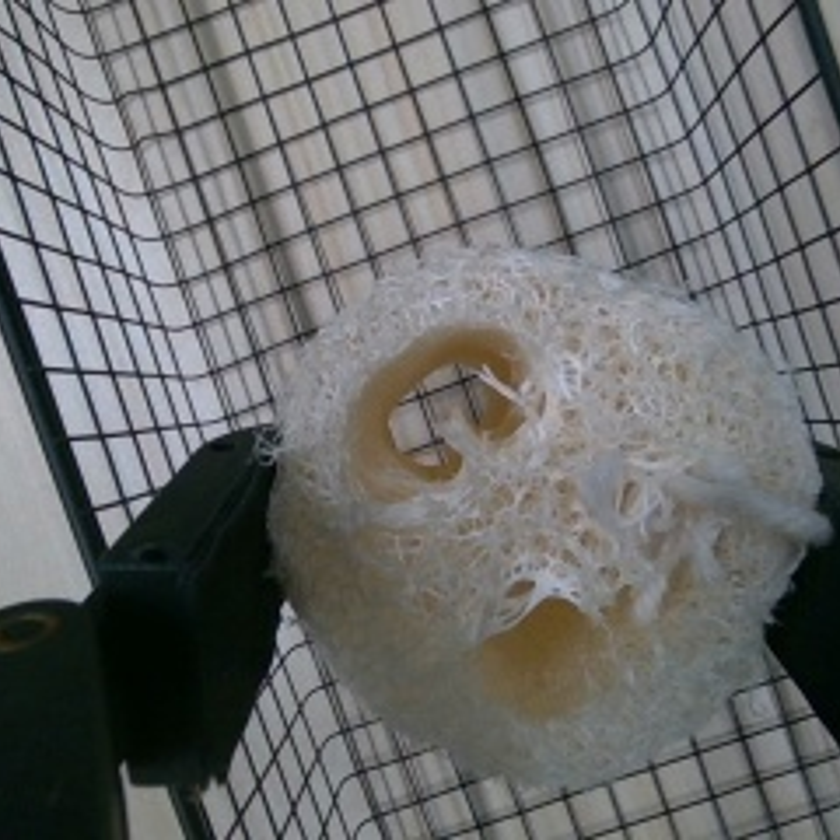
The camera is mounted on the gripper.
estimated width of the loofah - 52 millimetres
